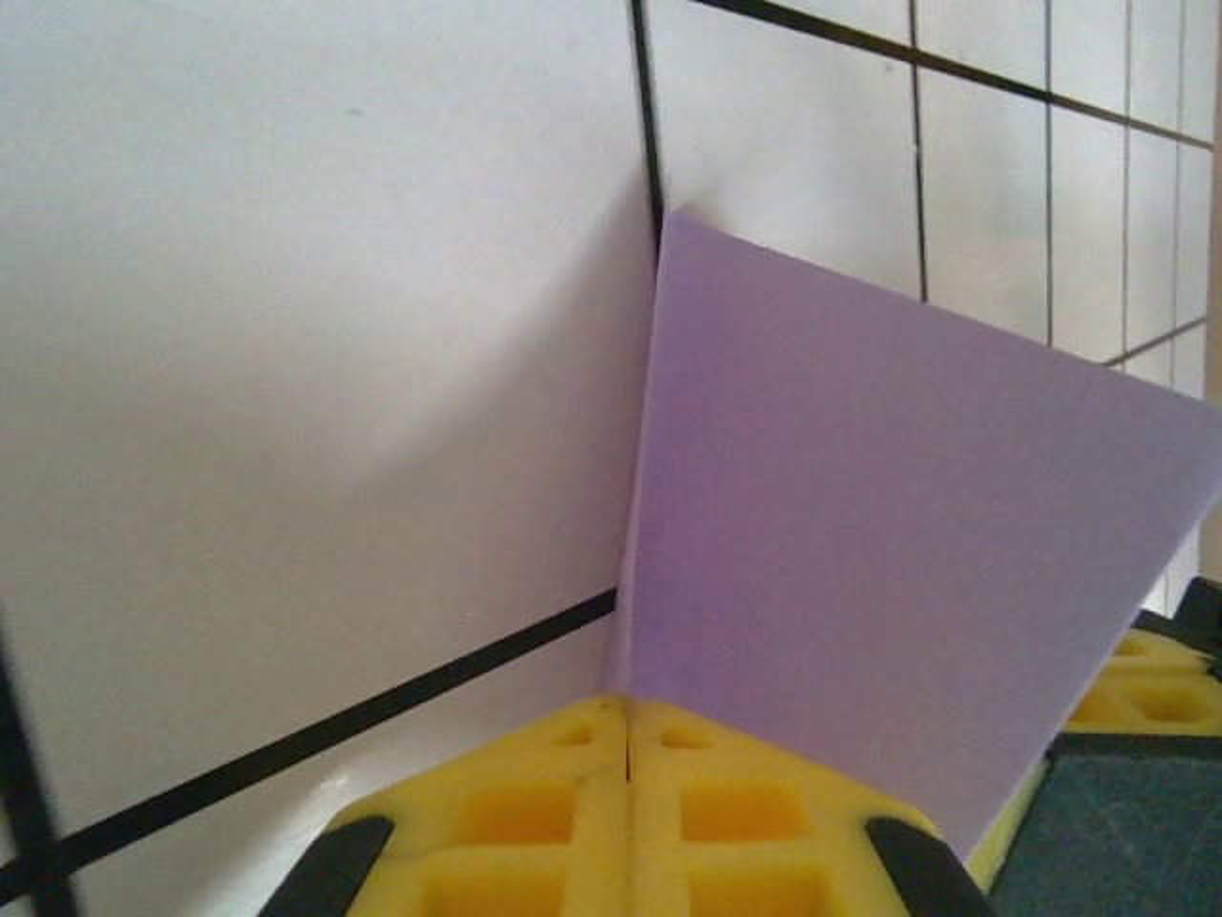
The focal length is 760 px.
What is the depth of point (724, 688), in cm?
11.5
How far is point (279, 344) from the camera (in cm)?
8.7
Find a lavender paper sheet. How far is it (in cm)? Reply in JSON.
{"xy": [909, 514], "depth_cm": 10.0}
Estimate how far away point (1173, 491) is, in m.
0.08
